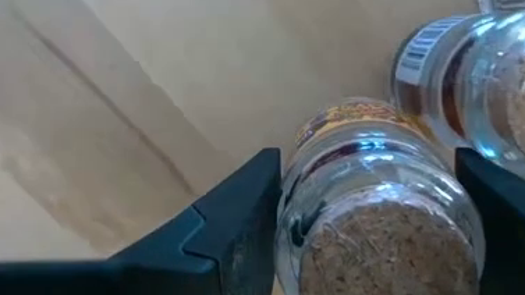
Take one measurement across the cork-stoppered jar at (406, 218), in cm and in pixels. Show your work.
Actual span ≈ 3.5 cm
Endpoints: (277, 218), (479, 218)
Apparent span = 479 − 277 = 202 px
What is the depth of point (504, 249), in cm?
7.7
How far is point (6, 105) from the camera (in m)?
0.167
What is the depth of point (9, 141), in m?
0.169
